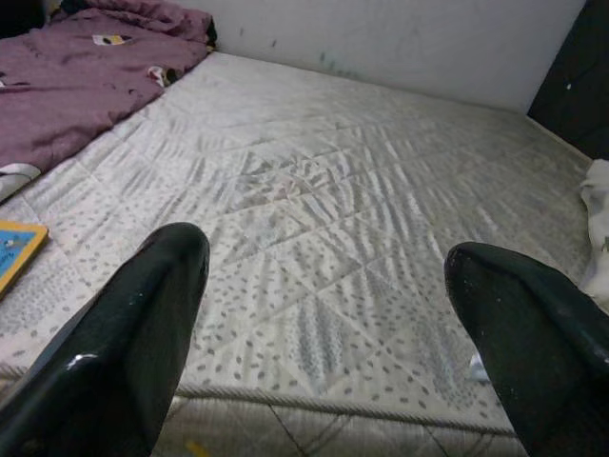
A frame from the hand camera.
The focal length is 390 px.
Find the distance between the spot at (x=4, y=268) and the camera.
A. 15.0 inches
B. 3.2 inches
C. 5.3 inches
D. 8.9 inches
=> A
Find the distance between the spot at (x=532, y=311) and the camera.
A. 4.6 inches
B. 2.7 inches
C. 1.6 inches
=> B
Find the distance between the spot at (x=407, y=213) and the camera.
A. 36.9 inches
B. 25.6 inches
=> B
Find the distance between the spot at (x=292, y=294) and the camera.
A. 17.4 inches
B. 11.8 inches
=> A
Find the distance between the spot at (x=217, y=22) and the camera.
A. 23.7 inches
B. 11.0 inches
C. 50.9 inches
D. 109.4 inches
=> C
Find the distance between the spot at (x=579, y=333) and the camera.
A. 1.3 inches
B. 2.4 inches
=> B
